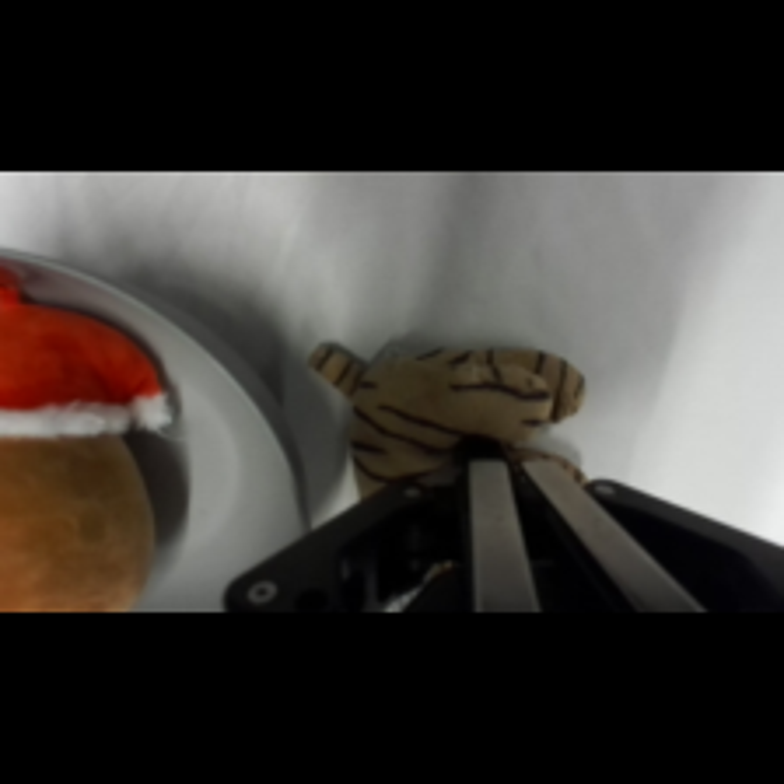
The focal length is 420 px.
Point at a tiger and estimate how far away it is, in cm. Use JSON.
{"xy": [446, 411], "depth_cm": 14.8}
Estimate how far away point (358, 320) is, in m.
0.17
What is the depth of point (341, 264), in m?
0.17
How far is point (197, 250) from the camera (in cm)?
16.5
